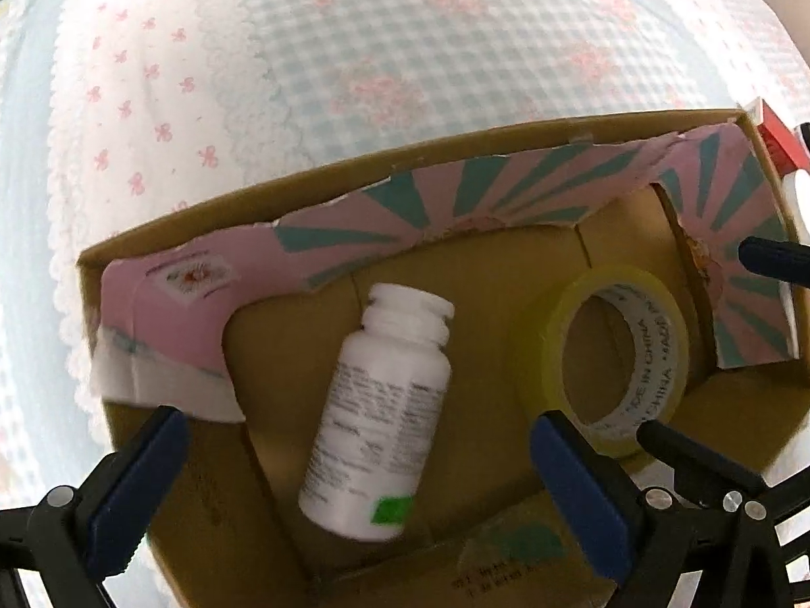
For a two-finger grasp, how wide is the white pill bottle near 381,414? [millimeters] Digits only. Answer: 48
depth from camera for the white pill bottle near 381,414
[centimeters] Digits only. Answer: 15.3
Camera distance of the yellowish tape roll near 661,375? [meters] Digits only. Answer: 0.175
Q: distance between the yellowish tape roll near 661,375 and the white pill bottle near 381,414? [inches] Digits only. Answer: 6.2
